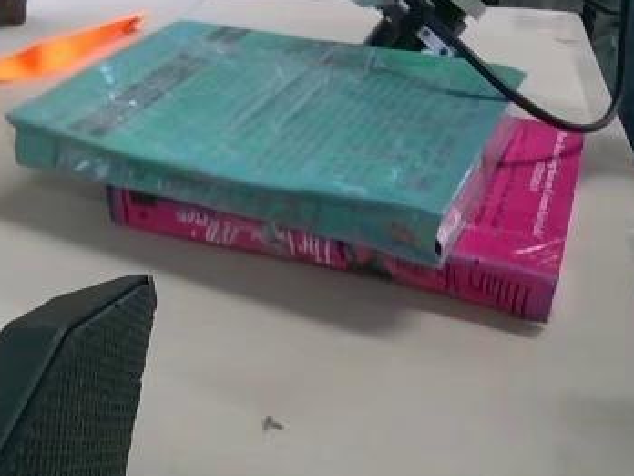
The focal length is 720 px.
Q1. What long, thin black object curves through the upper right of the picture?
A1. a cable

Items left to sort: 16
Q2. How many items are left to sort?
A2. 16 items

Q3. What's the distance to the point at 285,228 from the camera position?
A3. 12.8 in

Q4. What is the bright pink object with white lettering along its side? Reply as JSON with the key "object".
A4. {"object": "book"}

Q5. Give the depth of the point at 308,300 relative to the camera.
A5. 12.4 in

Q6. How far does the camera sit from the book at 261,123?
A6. 14.0 in

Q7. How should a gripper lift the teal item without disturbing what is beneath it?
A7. Grip its overhanging edge and lift gently

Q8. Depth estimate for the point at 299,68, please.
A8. 16.2 in

